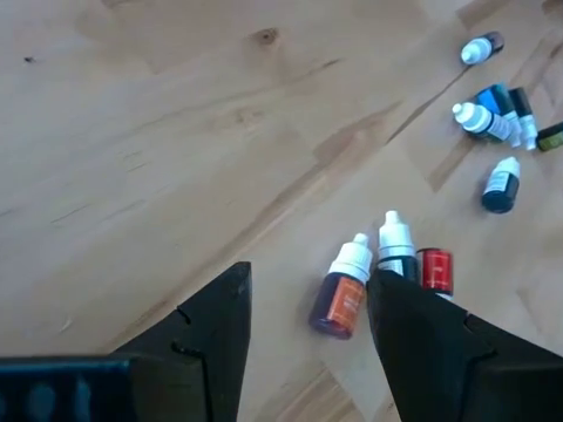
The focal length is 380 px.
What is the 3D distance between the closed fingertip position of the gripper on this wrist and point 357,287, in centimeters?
6.8

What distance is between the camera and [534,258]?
306 mm

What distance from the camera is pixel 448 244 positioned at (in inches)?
9.90

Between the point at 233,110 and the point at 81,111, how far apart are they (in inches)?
2.71

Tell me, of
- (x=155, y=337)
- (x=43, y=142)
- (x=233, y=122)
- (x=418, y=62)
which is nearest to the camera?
(x=155, y=337)

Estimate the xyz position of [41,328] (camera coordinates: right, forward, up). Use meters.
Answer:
(-0.079, 0.122, -0.039)

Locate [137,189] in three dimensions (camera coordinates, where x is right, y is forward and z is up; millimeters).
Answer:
(-58, 152, 9)

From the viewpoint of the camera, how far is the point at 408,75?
0.283 metres

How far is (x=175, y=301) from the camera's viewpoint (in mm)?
148

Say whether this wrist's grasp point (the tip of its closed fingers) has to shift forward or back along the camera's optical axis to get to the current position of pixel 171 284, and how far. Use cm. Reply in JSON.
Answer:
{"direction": "forward", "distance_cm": 3.9}

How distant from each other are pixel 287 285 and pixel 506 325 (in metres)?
0.181

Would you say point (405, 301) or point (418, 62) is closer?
point (405, 301)

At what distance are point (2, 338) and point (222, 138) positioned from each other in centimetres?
11.4

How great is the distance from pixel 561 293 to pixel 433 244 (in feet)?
0.524

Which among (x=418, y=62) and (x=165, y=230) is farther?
(x=418, y=62)

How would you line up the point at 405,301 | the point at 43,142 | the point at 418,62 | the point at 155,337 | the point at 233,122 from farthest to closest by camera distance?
the point at 418,62 > the point at 233,122 > the point at 43,142 > the point at 405,301 > the point at 155,337

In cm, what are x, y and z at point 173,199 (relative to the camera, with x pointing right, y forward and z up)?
(-4.5, 15.8, 0.5)

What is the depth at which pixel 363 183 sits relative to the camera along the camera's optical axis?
0.224m

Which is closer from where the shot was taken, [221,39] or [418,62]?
[221,39]

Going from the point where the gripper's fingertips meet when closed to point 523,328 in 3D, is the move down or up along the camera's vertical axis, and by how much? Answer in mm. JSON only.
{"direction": "down", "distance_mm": 65}

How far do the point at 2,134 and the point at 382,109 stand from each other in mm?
210

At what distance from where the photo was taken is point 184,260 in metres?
0.154

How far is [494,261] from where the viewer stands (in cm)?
27.6

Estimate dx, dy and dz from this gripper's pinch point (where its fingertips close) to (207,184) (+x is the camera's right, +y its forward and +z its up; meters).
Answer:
(-0.042, 0.060, 0.032)

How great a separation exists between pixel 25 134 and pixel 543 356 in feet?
0.532

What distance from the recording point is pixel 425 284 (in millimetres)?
203

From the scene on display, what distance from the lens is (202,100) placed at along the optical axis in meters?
0.180
